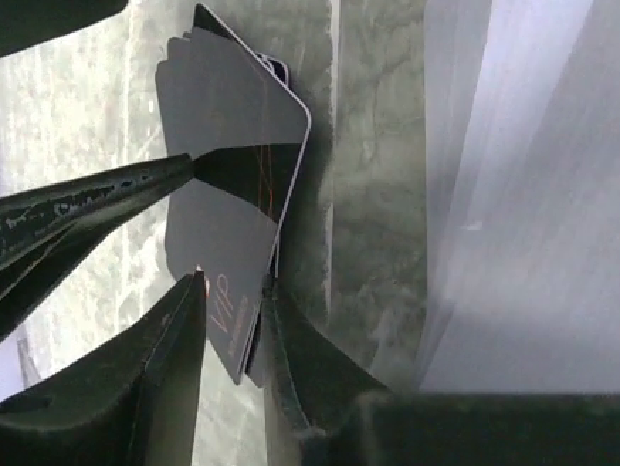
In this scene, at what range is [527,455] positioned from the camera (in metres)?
0.033

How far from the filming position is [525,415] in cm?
3.4

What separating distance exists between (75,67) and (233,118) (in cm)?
15.8

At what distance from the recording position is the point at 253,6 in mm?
141

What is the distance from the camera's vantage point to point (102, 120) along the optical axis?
25.3cm

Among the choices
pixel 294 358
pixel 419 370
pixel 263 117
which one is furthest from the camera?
pixel 263 117

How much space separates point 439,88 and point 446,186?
0.016 meters

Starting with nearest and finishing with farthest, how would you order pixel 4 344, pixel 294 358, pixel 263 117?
pixel 294 358 → pixel 263 117 → pixel 4 344

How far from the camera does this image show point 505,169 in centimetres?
8.6

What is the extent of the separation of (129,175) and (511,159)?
9.2 centimetres

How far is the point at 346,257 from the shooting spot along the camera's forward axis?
13.2 centimetres

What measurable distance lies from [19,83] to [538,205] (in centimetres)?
39.7

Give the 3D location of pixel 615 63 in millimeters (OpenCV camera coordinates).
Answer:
(34, -19, 71)

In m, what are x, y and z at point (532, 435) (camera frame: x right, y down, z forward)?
(0.011, 0.010, 0.033)

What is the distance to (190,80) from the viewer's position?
170 mm

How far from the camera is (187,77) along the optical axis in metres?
0.171

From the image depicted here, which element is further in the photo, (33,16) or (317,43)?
(33,16)

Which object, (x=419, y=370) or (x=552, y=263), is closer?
(x=552, y=263)

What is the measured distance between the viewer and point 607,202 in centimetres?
7.6

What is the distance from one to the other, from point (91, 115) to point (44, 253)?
0.459 feet

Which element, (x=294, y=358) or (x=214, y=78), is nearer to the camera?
(x=294, y=358)

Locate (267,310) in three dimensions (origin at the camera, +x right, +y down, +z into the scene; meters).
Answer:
(-0.008, 0.015, 0.117)
